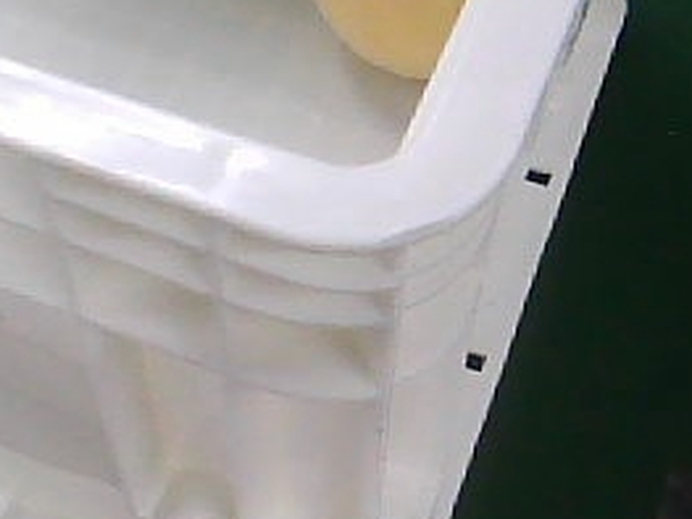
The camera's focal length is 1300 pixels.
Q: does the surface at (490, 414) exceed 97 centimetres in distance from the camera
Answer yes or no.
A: no
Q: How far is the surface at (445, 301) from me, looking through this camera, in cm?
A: Maybe 22.0 centimetres.
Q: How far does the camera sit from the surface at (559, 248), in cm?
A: It's roughly 42.3 centimetres from the lens.
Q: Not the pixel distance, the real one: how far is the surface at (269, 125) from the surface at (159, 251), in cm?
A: About 26.0 centimetres.
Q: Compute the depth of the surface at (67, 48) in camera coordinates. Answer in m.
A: The depth is 0.467 metres.
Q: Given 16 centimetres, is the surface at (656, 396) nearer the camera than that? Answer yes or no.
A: no
